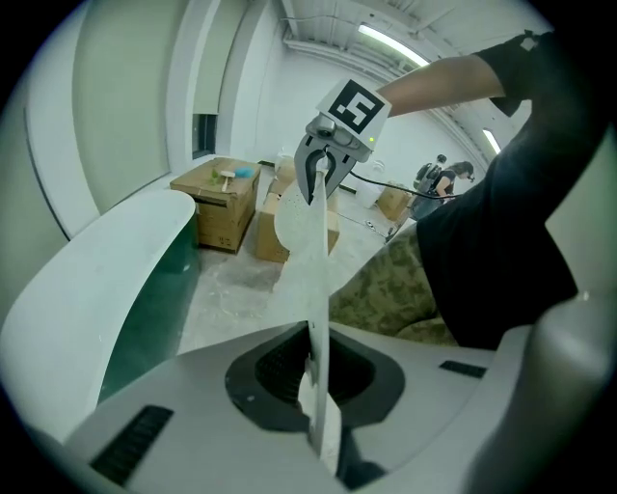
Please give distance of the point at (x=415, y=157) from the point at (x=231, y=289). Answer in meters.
4.147 m
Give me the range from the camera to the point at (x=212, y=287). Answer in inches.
36.0 in
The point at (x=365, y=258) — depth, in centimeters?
172.2 cm
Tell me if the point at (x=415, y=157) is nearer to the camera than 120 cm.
no
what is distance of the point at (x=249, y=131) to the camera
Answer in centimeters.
194.4 cm
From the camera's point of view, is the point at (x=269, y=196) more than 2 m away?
no
